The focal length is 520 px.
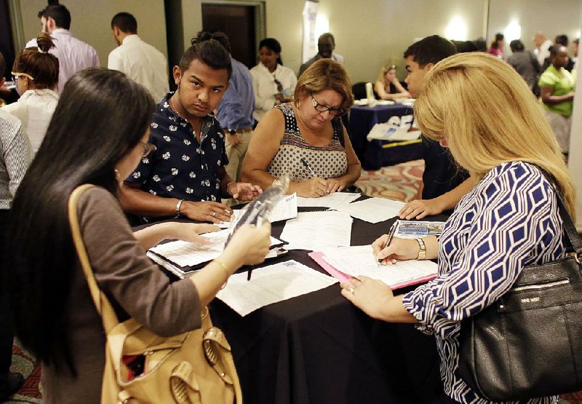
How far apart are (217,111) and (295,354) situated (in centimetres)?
376

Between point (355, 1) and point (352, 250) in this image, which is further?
point (355, 1)

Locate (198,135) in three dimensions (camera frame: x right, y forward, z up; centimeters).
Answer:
(-38, 214, 27)

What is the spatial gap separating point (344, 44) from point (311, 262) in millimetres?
8759

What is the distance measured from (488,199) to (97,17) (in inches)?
267

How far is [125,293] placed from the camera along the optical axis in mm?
929

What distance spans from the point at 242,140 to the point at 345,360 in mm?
3530

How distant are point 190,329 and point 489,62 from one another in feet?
2.82

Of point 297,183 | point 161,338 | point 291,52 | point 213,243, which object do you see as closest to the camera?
point 161,338

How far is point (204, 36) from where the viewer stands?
8.65ft

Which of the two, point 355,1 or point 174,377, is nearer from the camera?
point 174,377

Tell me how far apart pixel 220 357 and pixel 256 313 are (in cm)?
17

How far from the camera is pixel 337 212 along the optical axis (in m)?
2.08

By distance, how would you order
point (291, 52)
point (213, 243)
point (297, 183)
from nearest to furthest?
point (213, 243), point (297, 183), point (291, 52)

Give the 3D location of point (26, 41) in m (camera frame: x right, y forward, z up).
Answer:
(-3.15, 6.25, 1.92)

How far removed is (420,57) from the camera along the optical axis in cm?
235

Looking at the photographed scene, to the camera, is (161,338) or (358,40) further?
(358,40)

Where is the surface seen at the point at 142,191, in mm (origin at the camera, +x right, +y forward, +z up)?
(-570, 2018, 42)

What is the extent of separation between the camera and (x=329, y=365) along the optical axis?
1.31 metres

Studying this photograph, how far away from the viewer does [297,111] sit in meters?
2.56

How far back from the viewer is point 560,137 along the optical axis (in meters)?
5.09

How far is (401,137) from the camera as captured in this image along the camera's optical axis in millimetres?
5105

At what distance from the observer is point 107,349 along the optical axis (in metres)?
0.96
